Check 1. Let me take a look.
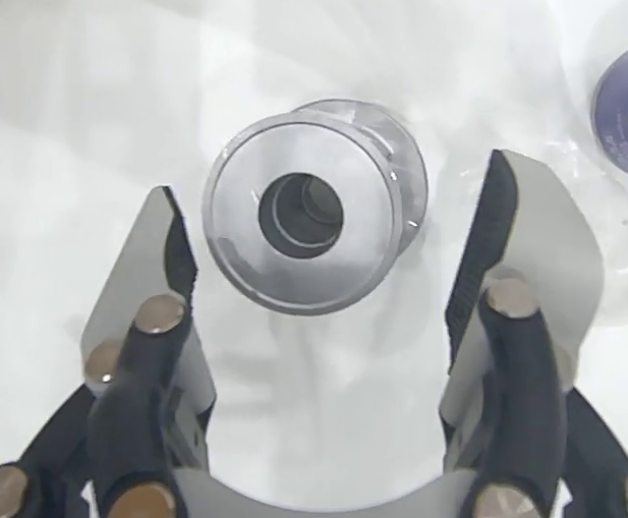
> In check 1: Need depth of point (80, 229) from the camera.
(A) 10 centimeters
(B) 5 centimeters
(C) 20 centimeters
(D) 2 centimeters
(C) 20 centimeters
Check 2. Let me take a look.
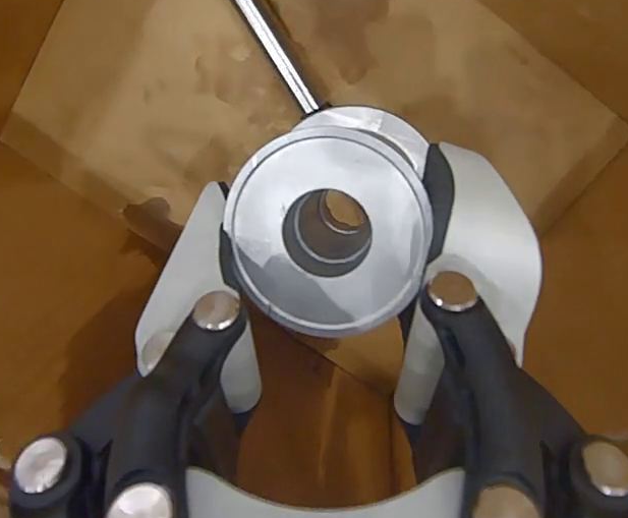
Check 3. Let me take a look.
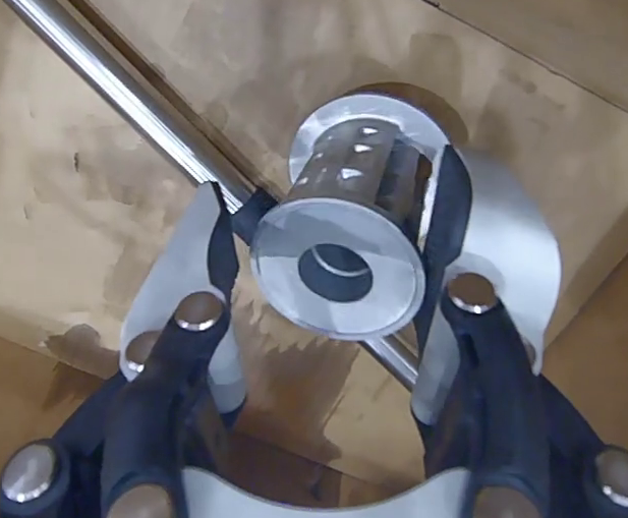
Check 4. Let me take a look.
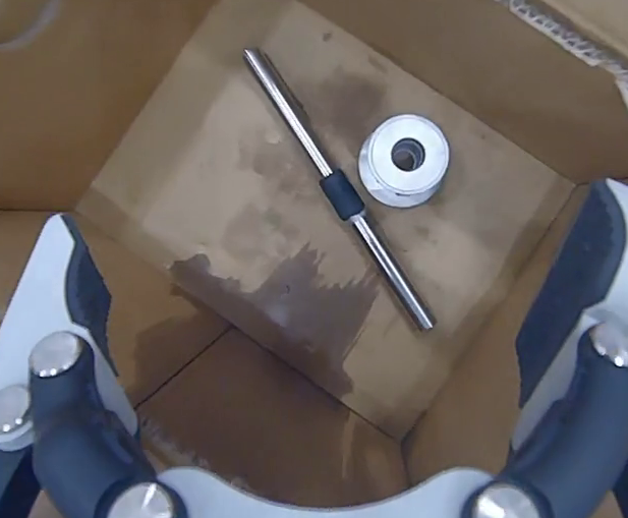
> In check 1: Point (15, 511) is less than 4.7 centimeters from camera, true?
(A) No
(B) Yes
(A) No
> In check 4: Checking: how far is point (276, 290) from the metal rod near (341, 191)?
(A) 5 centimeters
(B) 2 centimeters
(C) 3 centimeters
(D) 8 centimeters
(D) 8 centimeters
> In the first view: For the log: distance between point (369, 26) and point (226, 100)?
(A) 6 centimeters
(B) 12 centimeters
(A) 6 centimeters
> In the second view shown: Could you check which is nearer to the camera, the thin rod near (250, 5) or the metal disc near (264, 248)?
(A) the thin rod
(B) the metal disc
(B) the metal disc
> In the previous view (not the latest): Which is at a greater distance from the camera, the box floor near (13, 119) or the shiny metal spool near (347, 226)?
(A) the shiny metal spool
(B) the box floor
(B) the box floor
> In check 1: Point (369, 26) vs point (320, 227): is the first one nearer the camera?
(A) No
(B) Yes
(A) No
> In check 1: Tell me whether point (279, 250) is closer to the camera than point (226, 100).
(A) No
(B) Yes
(B) Yes
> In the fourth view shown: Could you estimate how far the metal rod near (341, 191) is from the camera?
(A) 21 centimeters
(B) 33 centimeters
(B) 33 centimeters
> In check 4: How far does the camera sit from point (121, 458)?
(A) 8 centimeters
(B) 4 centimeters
(A) 8 centimeters
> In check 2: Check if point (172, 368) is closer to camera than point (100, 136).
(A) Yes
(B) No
(A) Yes
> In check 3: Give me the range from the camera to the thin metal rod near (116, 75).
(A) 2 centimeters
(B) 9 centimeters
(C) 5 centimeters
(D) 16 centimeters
(D) 16 centimeters
